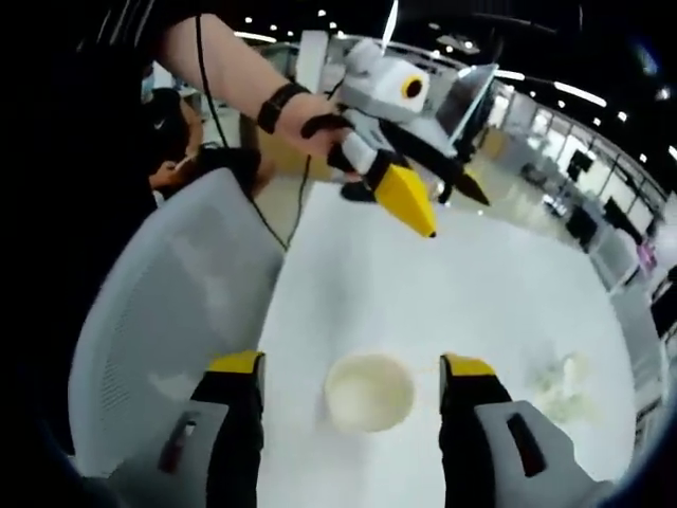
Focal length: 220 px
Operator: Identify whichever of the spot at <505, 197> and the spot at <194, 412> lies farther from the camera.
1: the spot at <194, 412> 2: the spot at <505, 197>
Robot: 2
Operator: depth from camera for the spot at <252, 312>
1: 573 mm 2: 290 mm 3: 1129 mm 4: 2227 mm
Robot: 2
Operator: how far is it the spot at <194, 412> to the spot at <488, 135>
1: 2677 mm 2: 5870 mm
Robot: 2
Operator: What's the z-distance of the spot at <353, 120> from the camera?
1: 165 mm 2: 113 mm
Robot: 1
